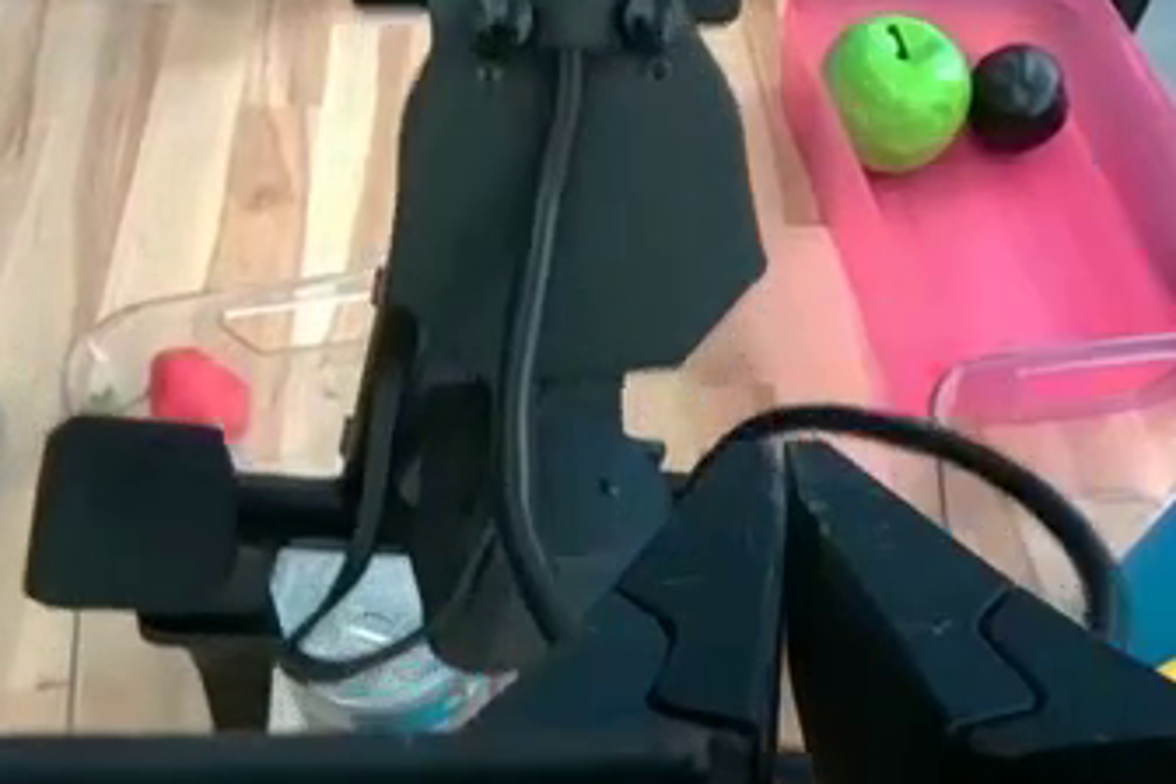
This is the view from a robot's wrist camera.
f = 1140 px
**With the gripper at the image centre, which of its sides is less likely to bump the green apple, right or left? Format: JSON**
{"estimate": "left"}

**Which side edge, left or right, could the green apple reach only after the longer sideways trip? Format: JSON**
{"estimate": "left"}

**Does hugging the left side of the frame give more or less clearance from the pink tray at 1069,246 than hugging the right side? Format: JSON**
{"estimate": "more"}

